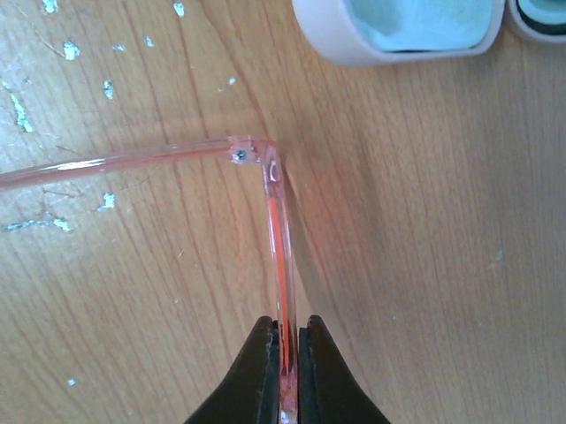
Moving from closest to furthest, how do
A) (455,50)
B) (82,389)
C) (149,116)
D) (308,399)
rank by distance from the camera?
(308,399), (455,50), (149,116), (82,389)

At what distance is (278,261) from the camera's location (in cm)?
12.6

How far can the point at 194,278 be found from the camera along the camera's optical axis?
0.408 feet

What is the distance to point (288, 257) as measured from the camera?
12.6 cm

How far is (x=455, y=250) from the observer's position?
0.435ft

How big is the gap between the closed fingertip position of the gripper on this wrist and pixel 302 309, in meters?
0.038

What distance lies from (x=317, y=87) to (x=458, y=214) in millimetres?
70

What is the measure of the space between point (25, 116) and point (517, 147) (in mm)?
163

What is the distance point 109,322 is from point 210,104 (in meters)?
0.087

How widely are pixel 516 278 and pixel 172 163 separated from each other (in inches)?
5.54

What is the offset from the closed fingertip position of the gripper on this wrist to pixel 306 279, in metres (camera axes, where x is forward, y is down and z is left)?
(0.034, -0.007, -0.007)

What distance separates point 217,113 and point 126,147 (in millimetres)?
31

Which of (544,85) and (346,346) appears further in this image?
(346,346)

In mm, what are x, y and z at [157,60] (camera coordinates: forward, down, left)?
(102, -45, 37)

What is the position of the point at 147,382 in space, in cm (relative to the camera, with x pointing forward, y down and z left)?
(13.5, 6.8, 5.4)

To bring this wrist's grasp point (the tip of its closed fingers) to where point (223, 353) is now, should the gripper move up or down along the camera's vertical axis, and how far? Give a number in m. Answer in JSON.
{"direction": "down", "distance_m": 0.024}

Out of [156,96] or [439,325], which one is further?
[439,325]

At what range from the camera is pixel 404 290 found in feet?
0.444

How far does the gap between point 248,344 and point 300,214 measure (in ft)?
0.183

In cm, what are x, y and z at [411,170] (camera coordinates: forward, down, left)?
(12.1, -1.4, -4.5)

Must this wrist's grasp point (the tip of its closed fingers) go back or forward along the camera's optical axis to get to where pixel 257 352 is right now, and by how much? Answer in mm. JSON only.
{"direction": "back", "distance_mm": 24}

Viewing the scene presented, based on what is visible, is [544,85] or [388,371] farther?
[388,371]

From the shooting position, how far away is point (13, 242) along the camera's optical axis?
11.3 cm

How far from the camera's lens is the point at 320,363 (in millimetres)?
67

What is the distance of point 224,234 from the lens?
121 millimetres

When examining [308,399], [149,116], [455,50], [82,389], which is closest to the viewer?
[308,399]

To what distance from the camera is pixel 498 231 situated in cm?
13.2
